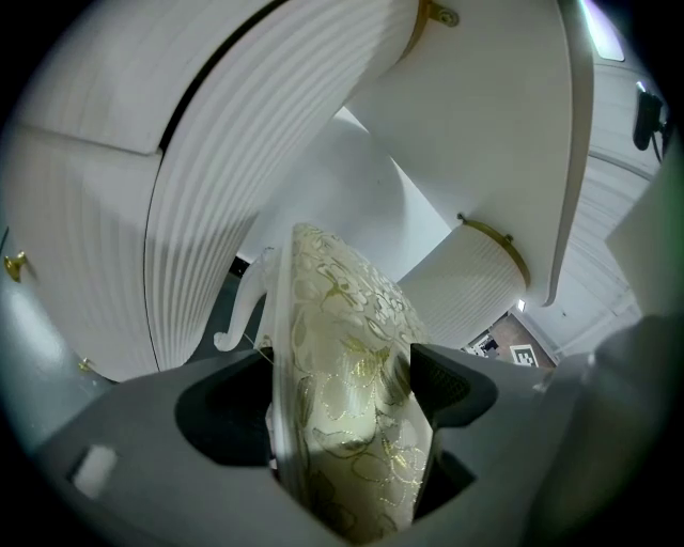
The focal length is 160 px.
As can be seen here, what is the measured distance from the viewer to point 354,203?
514mm

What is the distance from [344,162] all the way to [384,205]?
0.194 metres

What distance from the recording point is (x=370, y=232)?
22.52 inches

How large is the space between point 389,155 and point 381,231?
258 millimetres

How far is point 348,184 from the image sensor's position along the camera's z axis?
0.476m

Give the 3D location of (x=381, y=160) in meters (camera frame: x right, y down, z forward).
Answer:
(0.120, -0.348, 0.443)

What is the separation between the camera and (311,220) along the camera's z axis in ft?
1.719

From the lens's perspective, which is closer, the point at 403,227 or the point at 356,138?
the point at 356,138

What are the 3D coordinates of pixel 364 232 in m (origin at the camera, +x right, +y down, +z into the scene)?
(0.080, -0.141, 0.571)

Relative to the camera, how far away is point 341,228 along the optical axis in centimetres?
55.0

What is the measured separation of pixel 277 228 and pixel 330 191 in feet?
0.710

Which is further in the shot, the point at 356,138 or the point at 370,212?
the point at 370,212

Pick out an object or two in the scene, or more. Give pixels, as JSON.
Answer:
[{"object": "cushion", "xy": [343, 311]}]

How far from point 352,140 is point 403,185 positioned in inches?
8.78

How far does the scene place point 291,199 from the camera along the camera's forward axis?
47.7cm

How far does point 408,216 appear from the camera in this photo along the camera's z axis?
0.549 meters

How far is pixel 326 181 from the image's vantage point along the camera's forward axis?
0.461 meters
